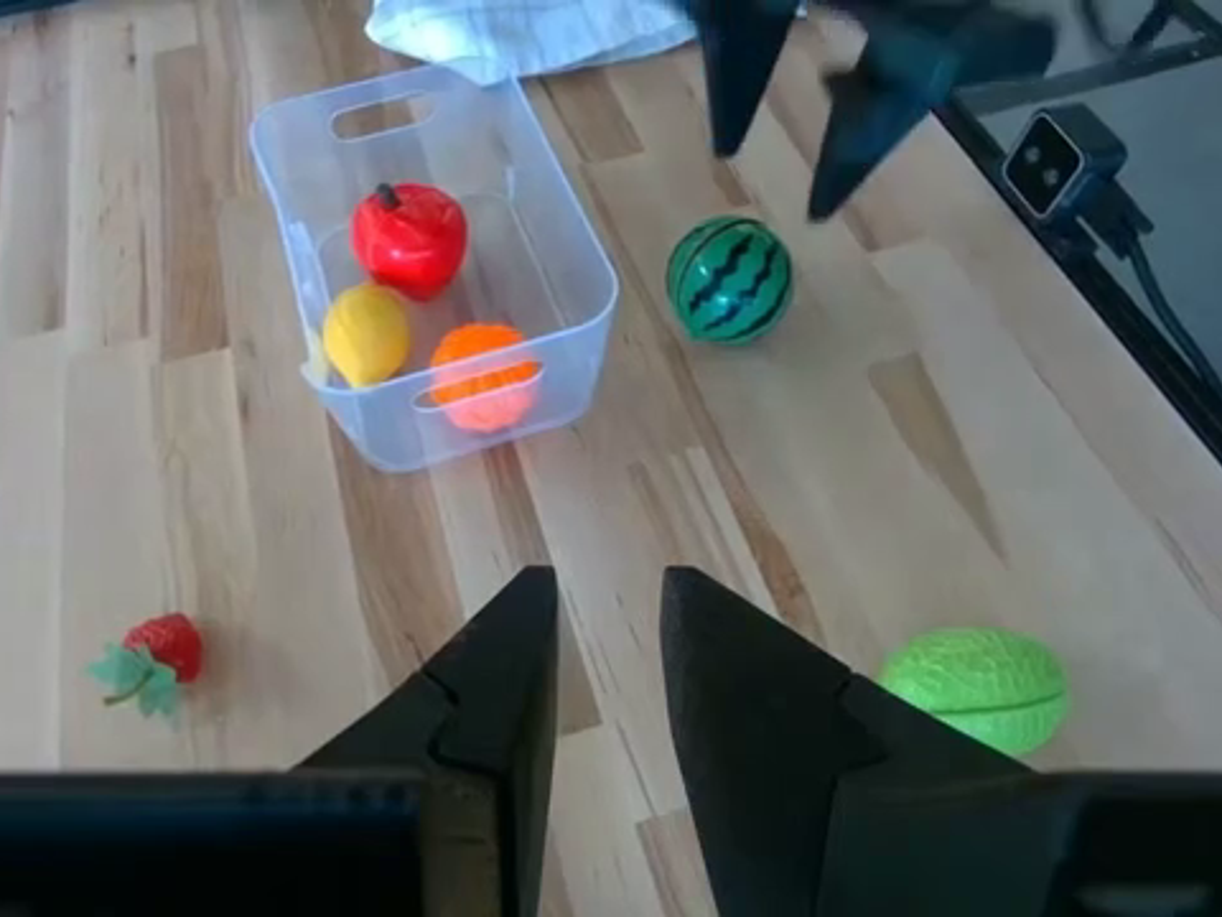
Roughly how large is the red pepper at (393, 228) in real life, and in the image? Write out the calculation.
Real size ≈ 5.7 cm
Edge pixels: (357, 210), (460, 261)
Apparent size = √((460 - 357)² + (261 - 210)²) = 115 px
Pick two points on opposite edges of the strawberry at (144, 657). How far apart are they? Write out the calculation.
Real size ≈ 3.6 cm
Edge pixels: (127, 632), (176, 703)
Apparent size = √((176 - 127)² + (703 - 632)²) = 86 px
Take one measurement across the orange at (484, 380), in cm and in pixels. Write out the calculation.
Real size ≈ 5.1 cm
Edge pixels: (484, 324), (484, 431)
Apparent size = 431 - 324 = 107 px
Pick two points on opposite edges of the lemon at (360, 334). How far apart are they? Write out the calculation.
Real size ≈ 3.9 cm
Edge pixels: (324, 334), (408, 334)
Apparent size = 408 - 324 = 84 px
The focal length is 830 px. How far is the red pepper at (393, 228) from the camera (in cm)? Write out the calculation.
Depth = focal length × real size / apparent size = 830 × 5.7 / 115 = 41.1 cm
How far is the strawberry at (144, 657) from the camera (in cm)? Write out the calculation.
Depth = focal length × real size / apparent size = 830 × 3.6 / 86 = 34.7 cm
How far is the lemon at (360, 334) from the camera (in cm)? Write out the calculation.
Depth = focal length × real size / apparent size = 830 × 3.9 / 84 = 38.5 cm
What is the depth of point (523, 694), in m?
0.07
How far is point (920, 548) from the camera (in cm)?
37.2
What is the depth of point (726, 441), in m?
0.40
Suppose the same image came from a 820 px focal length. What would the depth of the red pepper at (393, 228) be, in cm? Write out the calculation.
Depth = focal length × real size / apparent size = 820 × 5.7 / 115 = 40.6 cm
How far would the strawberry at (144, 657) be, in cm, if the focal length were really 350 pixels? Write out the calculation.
Depth = focal length × real size / apparent size = 350 × 3.6 / 86 = 14.7 cm
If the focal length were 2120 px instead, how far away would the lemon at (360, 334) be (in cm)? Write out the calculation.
Depth = focal length × real size / apparent size = 2120 × 3.9 / 84 = 98.4 cm
